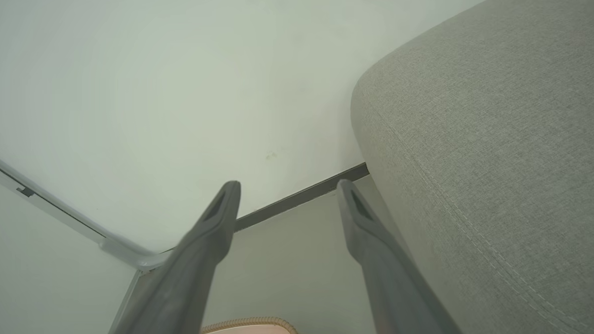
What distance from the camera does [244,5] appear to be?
18.13 inches

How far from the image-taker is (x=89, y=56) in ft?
1.623

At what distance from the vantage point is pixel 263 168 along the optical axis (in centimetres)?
69.6

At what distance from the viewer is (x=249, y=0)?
1.497 feet

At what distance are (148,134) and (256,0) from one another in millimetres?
401

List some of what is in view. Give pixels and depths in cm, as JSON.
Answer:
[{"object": "seat", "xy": [502, 132], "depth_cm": 20.7}]

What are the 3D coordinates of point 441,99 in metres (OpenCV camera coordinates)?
(0.162, -0.077, 0.276)

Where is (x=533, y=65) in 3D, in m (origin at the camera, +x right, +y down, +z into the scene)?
(0.229, -0.099, 0.231)

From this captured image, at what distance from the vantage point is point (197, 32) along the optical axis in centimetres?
48.2

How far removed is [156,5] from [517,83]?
559 millimetres

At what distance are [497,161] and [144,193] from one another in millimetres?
821

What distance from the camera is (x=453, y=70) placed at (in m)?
0.293

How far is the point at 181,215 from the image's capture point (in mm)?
792

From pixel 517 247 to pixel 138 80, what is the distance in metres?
0.662

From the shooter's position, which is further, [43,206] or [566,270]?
[43,206]

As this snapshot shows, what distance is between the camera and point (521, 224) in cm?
16.3

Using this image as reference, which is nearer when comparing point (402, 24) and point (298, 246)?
point (402, 24)

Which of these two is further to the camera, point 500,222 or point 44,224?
point 44,224
